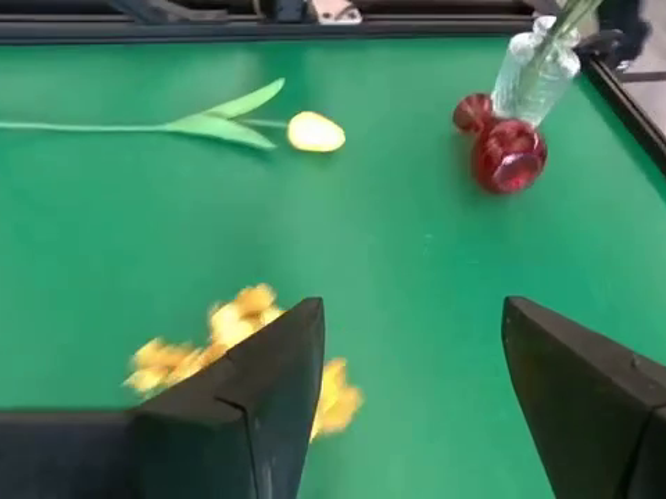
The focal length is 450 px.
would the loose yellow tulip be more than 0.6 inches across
yes
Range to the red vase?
About 15.8 inches.
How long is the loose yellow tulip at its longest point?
I'd put the loose yellow tulip at 2.1 inches.
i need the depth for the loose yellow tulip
Roughly 16.3 inches.
